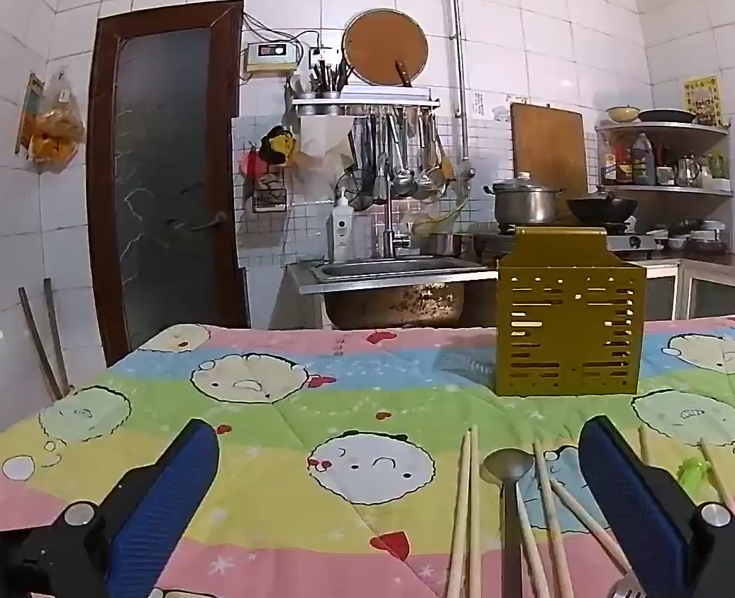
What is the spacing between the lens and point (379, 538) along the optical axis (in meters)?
0.229

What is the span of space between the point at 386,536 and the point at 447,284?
45.21 inches

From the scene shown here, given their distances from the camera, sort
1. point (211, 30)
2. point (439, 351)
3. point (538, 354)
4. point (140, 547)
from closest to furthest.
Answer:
point (140, 547), point (538, 354), point (439, 351), point (211, 30)

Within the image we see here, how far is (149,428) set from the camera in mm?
353

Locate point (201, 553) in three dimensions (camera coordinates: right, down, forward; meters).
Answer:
(-0.099, 0.147, 0.212)

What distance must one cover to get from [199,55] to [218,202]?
633 millimetres

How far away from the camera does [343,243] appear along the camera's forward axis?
1689mm

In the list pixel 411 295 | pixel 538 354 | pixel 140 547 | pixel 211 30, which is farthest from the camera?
pixel 211 30

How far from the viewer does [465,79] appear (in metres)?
1.756

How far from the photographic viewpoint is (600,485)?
0.088 meters

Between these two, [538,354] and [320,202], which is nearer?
[538,354]

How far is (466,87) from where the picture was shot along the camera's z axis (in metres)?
1.762

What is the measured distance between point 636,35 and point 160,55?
8.530ft

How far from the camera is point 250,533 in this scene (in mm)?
233

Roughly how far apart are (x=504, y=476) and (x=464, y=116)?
171.8cm

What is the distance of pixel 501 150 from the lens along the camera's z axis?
185.1 cm

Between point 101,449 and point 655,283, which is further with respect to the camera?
point 655,283

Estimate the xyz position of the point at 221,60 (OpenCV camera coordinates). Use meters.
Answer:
(-0.603, -0.960, 1.518)

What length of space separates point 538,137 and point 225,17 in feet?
4.943

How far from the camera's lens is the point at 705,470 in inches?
8.92

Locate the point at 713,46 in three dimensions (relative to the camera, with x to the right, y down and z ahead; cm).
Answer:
(180.9, -136.1, 148.5)

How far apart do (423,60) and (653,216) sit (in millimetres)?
1521

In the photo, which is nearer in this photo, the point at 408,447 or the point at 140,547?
the point at 140,547
